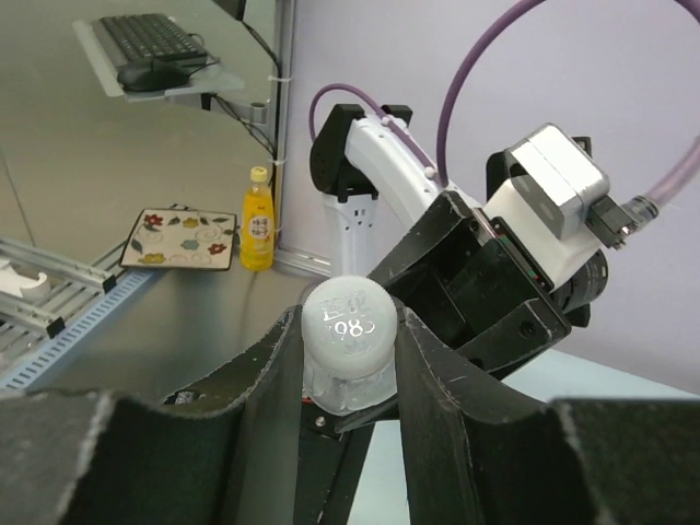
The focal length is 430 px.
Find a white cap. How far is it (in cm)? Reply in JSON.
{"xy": [348, 314], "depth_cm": 14.5}
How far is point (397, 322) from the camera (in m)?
0.136
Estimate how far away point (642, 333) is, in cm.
86.0
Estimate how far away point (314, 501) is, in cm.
55.4
